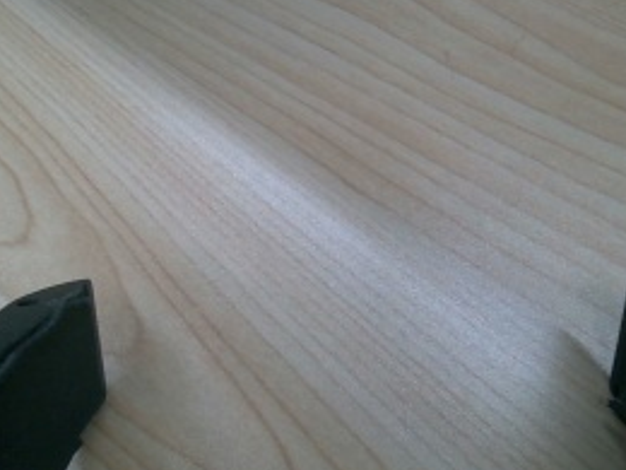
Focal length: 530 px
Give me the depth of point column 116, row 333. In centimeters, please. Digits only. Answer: 10.1
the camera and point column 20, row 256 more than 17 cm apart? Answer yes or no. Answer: No.
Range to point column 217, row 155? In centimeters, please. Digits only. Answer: 12.2
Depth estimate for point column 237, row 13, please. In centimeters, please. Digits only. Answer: 14.5
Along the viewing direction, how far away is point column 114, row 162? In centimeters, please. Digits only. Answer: 12.1
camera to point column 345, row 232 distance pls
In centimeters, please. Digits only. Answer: 11.2
